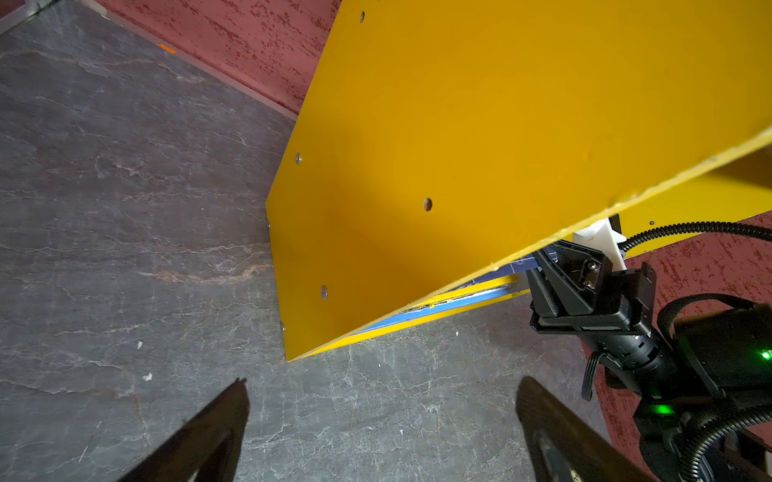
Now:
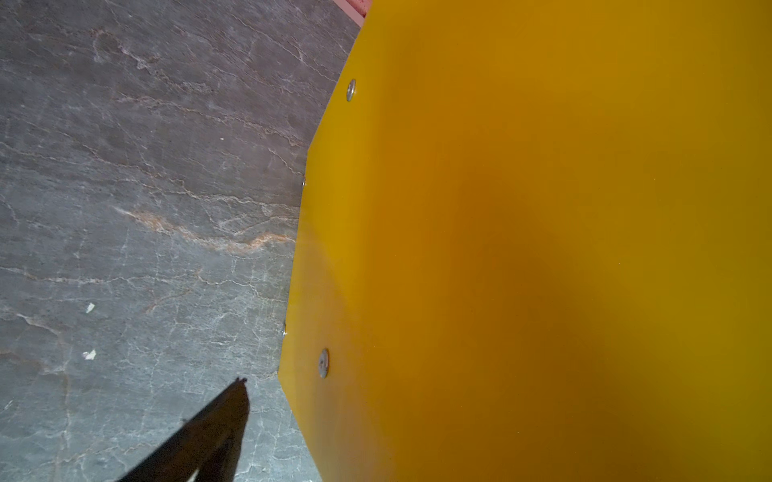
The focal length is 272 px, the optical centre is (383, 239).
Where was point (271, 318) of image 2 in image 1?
[270, 322]
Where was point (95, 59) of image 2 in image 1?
[99, 176]
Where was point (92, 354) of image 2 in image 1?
[149, 376]
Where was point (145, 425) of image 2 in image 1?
hidden
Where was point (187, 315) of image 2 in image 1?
[210, 333]
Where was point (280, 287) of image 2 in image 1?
[271, 299]
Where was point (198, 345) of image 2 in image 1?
[223, 352]
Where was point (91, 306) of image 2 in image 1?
[140, 343]
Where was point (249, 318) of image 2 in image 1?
[254, 325]
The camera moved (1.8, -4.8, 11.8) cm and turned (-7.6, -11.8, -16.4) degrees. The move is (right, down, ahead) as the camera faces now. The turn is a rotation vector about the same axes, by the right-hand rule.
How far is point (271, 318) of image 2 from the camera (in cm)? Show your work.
Same point in image 1: (270, 322)
Lens distortion: small
Corrected for the turn = (270, 322) rotated by (7.6, 11.8, 16.4) degrees = (321, 256)
Parallax in y = 256 - 318 = -62 px
Pixels from centre = 256 - 239 = 17 px
Depth = (focal length · move down - pixels from centre · move ahead) / parallax = (272 · (-4.8) - 17 · 11.8) / (-62) = (-1305.6 - 200.6) / (-62) = -1506.2 / (-62) = 24.3 cm
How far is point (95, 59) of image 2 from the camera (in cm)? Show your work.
Same point in image 1: (99, 176)
Lens distortion: small, but non-square pixels can throw off triangulation
Depth ≈ 21.0 cm
